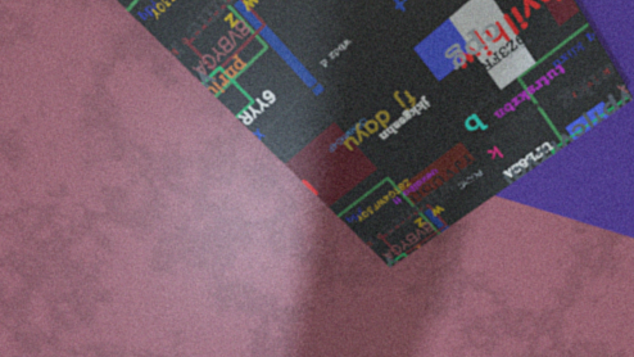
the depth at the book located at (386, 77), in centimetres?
about 23.5 centimetres
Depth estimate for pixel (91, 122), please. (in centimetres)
about 25.0 centimetres
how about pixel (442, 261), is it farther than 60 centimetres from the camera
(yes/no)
no
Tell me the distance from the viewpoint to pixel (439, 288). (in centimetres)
about 30.7 centimetres
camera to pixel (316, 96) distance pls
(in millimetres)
about 238 millimetres
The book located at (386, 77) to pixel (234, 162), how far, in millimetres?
about 91 millimetres
